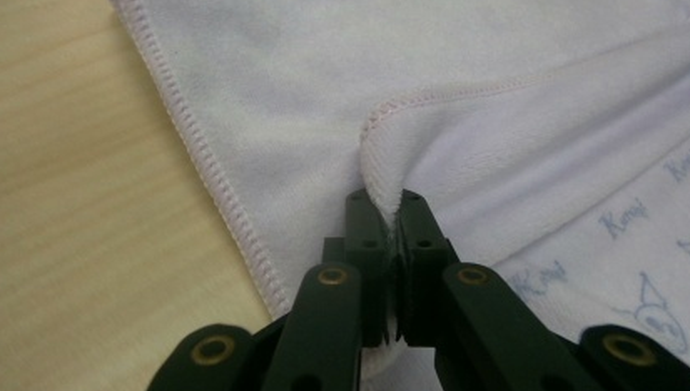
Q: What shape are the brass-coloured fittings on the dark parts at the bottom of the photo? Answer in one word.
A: Round
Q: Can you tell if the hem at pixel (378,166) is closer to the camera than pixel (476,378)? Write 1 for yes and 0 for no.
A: 0
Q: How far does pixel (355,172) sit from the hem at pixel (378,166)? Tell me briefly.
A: About 1.0 cm, straight-line.
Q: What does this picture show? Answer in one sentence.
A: A black gripper is pinching the folded edge of a pale cloth that lies on a light wooden surface.
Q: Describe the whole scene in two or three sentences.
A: A pale, whitish-lavender cloth with stitched edges lies on a light wood-grain surface. Black gripper fingers with brass-coloured fittings reach in from the bottom and hold a folded part of the cloth. Blue printed lettering and a line drawing can be seen on the cloth at the right.
